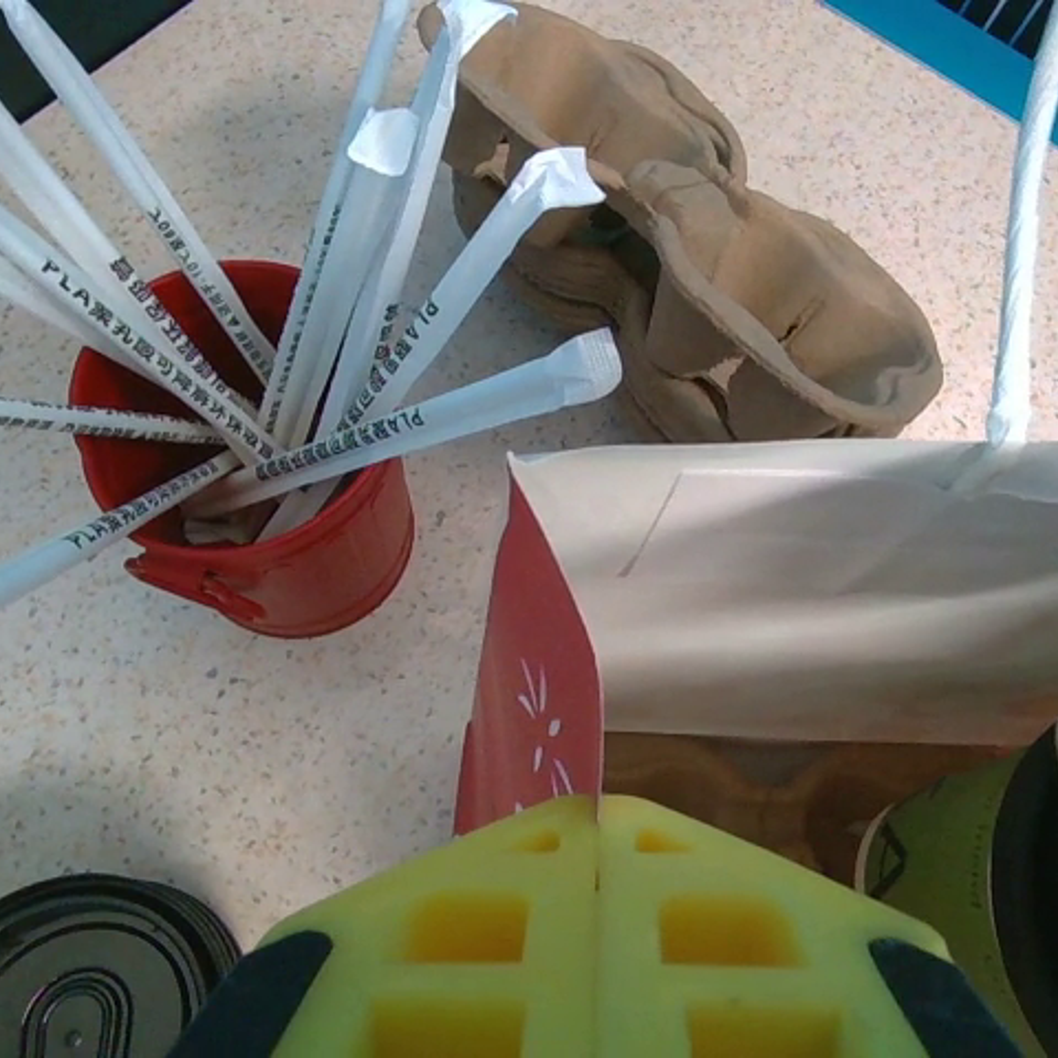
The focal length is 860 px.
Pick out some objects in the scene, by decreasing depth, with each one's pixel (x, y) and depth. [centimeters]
1. red bucket: [333, 569]; 28.1 cm
2. brown cardboard cup carrier: [739, 314]; 25.9 cm
3. paper-wrapped straw: [380, 150]; 20.9 cm
4. paper-wrapped straw: [587, 369]; 19.3 cm

